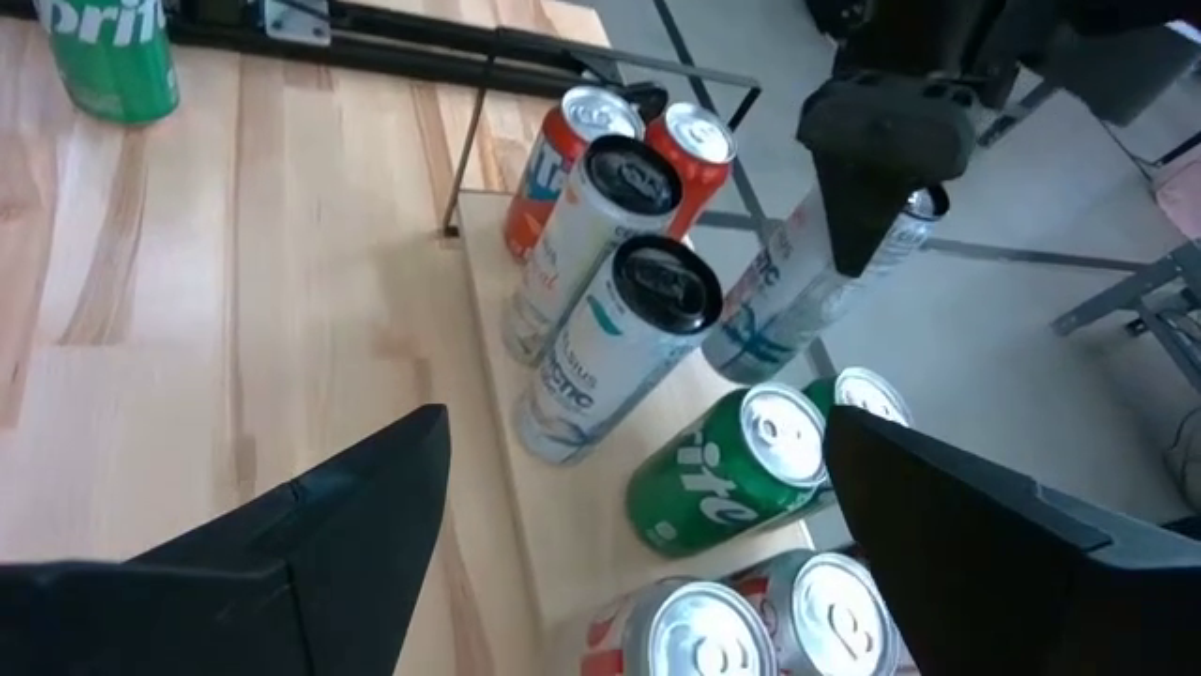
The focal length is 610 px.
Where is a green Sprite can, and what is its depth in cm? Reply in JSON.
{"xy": [736, 472], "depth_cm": 28.5}
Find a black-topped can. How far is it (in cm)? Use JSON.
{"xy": [644, 316], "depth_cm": 25.5}
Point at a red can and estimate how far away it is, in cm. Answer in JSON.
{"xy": [689, 134], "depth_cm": 40.0}
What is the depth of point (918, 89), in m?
0.195
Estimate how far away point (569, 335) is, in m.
0.293
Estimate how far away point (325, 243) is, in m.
0.447
